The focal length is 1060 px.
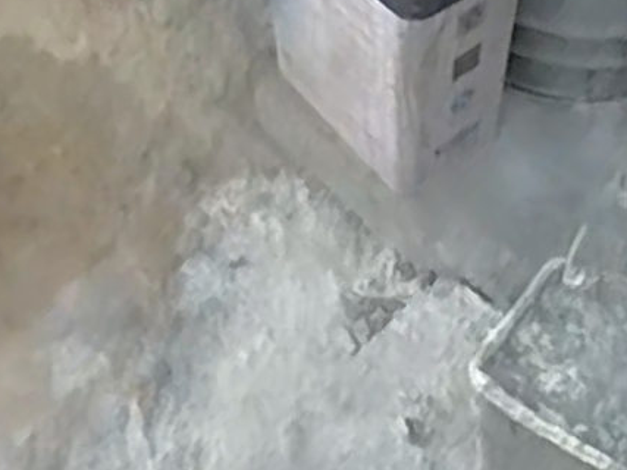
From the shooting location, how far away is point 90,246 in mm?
890

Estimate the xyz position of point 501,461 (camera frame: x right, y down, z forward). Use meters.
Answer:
(0.110, 0.131, 0.624)

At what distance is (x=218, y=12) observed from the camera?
3.124ft

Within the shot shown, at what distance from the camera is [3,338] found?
0.84m

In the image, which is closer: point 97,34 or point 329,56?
point 329,56

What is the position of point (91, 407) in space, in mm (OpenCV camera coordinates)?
(-158, 123, 801)

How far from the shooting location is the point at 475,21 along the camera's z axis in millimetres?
658

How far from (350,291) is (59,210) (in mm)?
262

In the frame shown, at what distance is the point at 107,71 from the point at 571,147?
42.5 centimetres

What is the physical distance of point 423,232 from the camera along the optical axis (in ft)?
2.55

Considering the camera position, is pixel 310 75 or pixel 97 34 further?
pixel 97 34

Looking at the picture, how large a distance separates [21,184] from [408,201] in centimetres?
34.9

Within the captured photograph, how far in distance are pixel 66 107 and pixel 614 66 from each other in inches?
19.17

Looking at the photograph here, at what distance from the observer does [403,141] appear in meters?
0.73

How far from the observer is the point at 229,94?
931mm

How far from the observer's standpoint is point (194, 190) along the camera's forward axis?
35.66 inches

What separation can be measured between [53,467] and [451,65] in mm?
393

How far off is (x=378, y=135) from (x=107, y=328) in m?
0.26

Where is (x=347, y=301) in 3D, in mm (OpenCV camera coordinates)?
(27, 51, 826)

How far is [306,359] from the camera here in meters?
0.81
